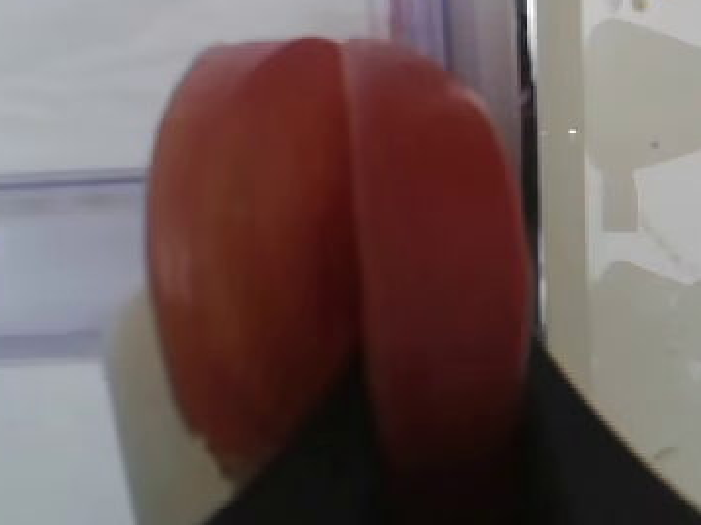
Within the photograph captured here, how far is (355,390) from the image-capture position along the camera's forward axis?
102mm

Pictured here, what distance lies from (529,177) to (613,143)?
0.015m

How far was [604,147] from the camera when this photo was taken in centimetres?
15.2

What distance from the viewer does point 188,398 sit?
4.01 inches

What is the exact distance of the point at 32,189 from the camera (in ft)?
0.562

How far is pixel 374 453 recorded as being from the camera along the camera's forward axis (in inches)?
3.55

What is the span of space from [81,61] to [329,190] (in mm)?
70

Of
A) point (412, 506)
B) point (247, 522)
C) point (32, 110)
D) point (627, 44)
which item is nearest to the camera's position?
point (247, 522)

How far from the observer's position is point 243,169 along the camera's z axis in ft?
0.338

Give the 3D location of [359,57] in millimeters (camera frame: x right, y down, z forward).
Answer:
(1, -24, 114)

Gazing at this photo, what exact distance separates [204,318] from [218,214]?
0.035ft

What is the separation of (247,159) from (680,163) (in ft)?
0.262

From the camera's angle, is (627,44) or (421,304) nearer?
(421,304)

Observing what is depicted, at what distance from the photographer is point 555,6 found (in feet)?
0.472

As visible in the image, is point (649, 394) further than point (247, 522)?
Yes

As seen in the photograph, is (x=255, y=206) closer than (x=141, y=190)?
Yes

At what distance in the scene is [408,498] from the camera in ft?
0.326

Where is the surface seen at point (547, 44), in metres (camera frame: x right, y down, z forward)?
(0.031, -0.034, 0.146)

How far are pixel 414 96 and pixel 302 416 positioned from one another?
37 millimetres

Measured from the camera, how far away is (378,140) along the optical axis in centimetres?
10.0

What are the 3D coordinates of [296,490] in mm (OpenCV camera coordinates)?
(-4, 19, 84)

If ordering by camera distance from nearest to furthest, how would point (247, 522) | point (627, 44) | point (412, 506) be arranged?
point (247, 522) < point (412, 506) < point (627, 44)
